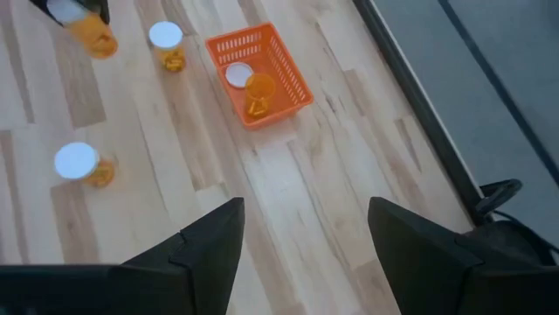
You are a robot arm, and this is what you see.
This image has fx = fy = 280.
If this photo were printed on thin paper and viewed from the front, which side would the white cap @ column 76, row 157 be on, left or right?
Left
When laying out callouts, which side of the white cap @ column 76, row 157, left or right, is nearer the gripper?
Right
